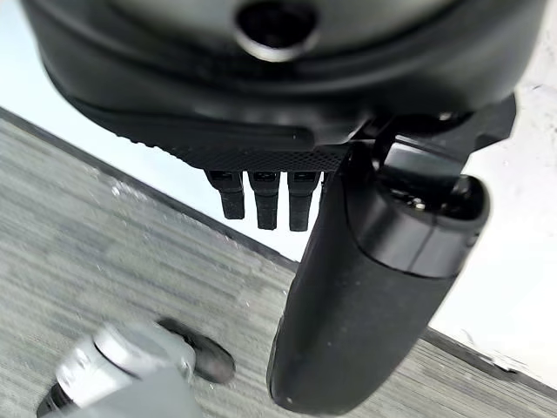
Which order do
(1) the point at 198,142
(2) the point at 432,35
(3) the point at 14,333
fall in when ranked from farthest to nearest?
(3) the point at 14,333 > (1) the point at 198,142 > (2) the point at 432,35

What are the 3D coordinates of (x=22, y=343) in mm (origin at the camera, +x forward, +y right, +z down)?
(490, -512, 237)

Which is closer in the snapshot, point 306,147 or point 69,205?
point 306,147

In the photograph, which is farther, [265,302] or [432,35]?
[265,302]

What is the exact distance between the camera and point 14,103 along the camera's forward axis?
555 millimetres

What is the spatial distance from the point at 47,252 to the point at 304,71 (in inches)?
27.70

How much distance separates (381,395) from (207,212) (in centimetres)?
55.0

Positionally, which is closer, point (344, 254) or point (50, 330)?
point (344, 254)

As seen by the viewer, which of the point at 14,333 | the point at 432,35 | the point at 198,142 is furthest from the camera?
the point at 14,333

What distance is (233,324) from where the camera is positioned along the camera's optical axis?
1.817 ft

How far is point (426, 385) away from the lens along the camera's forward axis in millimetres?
584

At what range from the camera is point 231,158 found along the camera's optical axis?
8.7 centimetres

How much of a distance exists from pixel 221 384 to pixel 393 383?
14.47 inches

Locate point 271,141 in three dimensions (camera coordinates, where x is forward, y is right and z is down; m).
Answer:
(0.061, -0.005, -0.018)

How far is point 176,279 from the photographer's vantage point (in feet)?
1.823

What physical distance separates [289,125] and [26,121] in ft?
2.661

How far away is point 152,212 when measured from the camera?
57.7 centimetres

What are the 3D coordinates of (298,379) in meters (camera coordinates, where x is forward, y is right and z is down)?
(0.072, 0.002, 0.044)

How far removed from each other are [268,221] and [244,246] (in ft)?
1.357

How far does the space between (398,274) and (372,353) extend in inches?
0.96

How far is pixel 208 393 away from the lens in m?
0.522

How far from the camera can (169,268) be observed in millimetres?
558

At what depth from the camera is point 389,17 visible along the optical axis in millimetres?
40
